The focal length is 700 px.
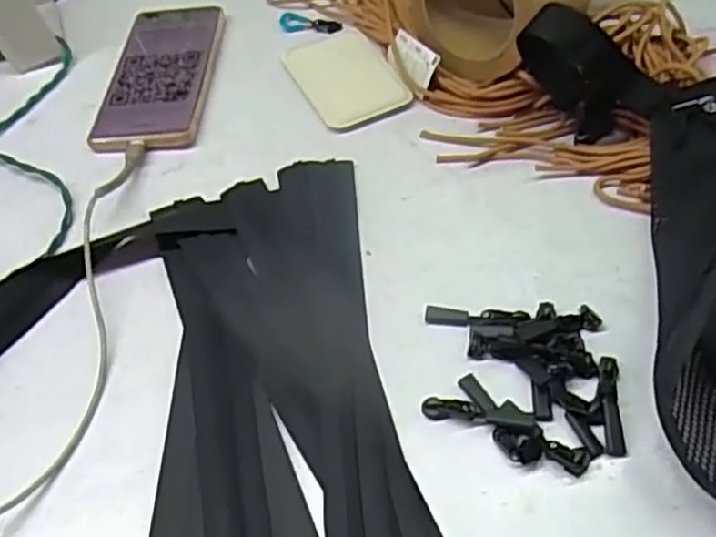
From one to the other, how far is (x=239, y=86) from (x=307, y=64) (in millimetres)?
55

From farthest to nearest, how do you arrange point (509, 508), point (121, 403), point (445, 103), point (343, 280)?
point (445, 103), point (343, 280), point (121, 403), point (509, 508)

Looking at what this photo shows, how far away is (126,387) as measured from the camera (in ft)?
1.255

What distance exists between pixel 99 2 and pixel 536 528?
1.866 ft

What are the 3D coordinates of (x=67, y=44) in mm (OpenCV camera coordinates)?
(-238, -184, 578)

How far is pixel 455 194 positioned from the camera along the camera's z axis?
0.458m

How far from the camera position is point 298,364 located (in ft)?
1.252

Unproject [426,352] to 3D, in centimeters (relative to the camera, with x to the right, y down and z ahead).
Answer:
(3.7, 4.6, 38.7)

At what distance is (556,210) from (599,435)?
0.498ft

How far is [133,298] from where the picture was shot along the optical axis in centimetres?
41.9

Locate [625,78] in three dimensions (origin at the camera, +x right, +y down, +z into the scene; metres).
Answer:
(0.167, -0.118, 0.440)

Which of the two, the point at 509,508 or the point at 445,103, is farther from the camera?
the point at 445,103

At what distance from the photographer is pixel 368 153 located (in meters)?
0.480

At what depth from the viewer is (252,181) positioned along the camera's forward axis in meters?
0.468

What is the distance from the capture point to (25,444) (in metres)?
0.366

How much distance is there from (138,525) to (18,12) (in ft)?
1.344

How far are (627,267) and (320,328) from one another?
0.593ft

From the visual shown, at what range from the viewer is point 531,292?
1.326ft

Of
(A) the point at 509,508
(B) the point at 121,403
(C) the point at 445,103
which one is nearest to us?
(A) the point at 509,508

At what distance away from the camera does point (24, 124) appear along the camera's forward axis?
1.709ft

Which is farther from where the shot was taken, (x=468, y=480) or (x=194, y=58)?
(x=194, y=58)

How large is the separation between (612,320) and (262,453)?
0.662 ft

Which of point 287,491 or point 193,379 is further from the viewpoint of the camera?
point 193,379
